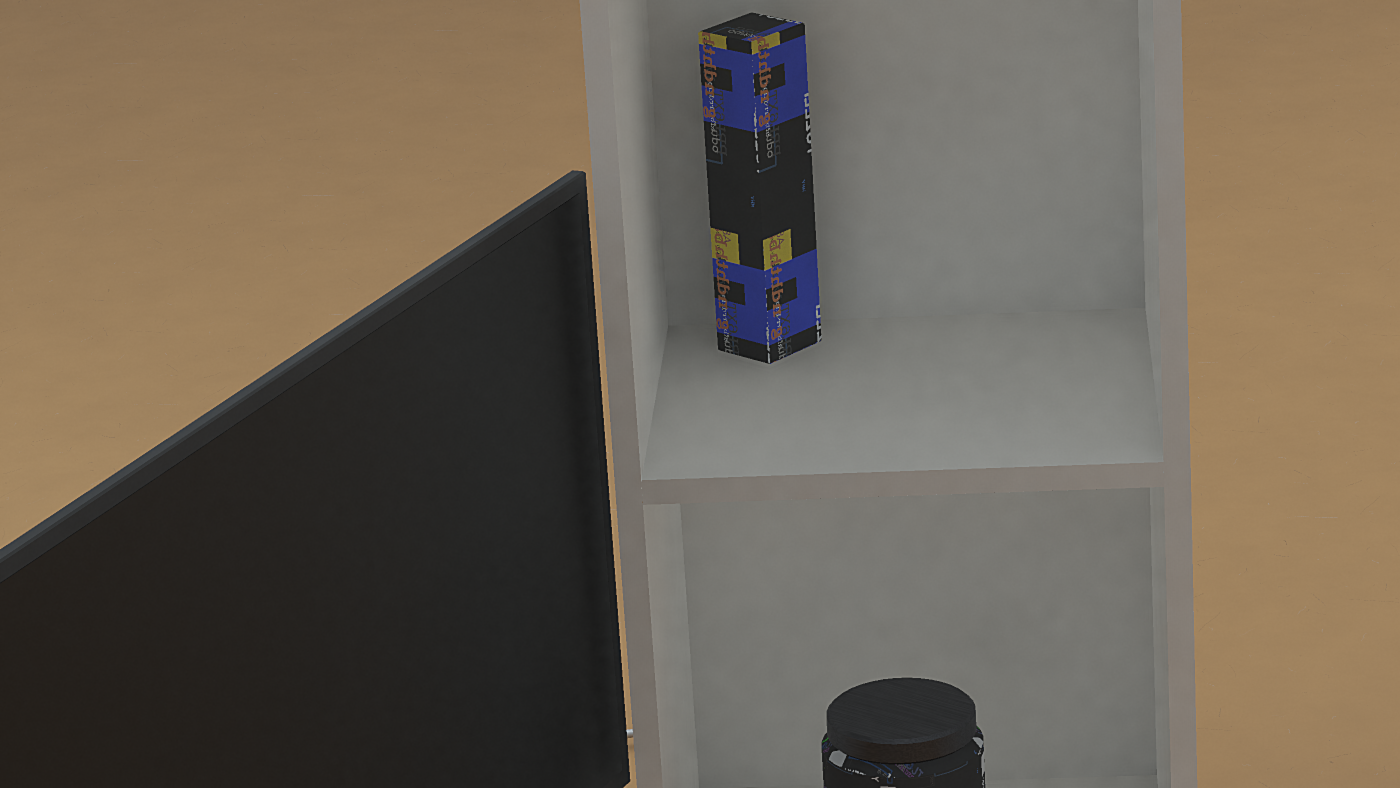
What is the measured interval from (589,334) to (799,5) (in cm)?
26.1

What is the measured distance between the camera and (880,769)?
231.0cm

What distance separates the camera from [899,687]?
2.36 metres

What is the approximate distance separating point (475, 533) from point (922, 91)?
41.5cm

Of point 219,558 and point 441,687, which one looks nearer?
point 219,558

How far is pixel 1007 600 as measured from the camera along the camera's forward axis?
8.198 ft

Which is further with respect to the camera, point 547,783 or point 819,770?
point 819,770

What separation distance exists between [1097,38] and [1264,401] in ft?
2.56

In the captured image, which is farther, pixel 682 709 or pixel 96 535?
pixel 682 709

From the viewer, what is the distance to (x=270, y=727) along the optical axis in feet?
6.50

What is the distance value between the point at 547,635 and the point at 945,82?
40.0 centimetres

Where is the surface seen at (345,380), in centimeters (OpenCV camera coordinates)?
(-16.4, -0.6, 200.8)

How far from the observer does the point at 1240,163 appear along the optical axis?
360.1 cm

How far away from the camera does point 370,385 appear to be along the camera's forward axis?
6.659 feet

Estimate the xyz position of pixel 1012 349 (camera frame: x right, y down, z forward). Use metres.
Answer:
(0.171, -0.024, 2.381)

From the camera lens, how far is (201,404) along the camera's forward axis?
322.7 cm

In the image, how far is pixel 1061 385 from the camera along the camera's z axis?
232.6cm
